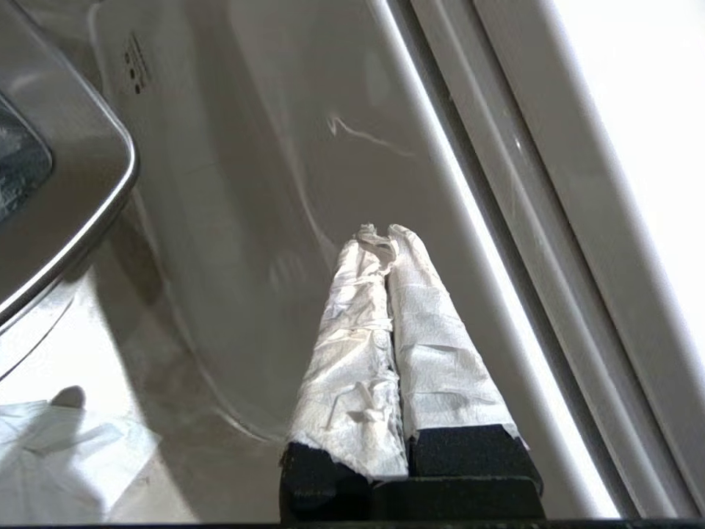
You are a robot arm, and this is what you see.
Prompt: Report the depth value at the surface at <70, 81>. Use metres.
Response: 0.210

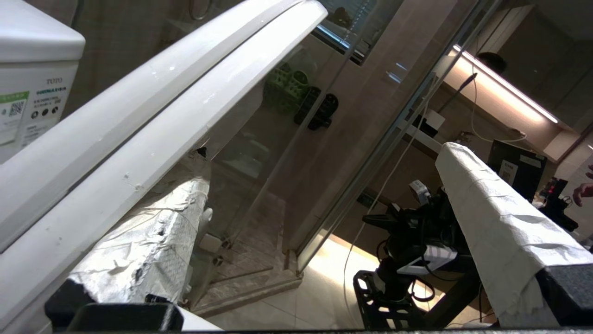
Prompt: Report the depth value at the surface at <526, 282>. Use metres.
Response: 0.074

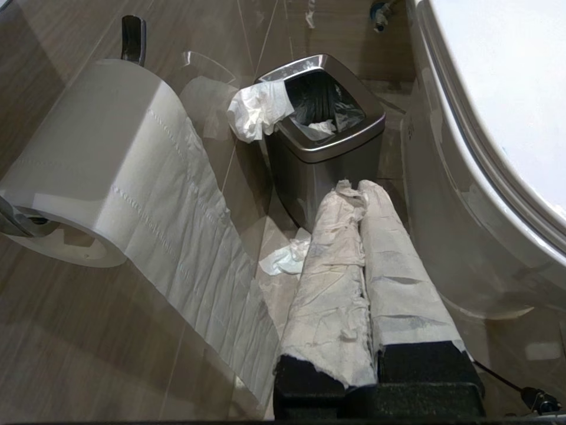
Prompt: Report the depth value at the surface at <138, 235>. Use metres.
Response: 0.208

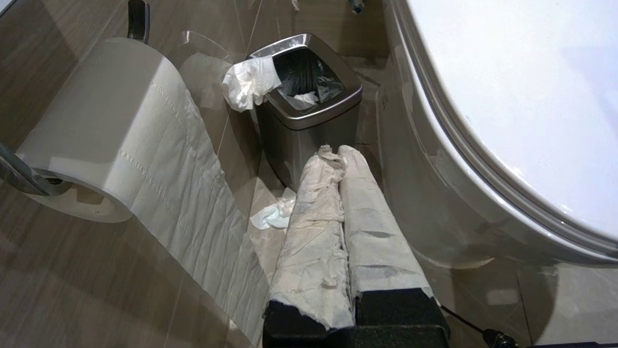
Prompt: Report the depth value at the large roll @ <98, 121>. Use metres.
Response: 0.183

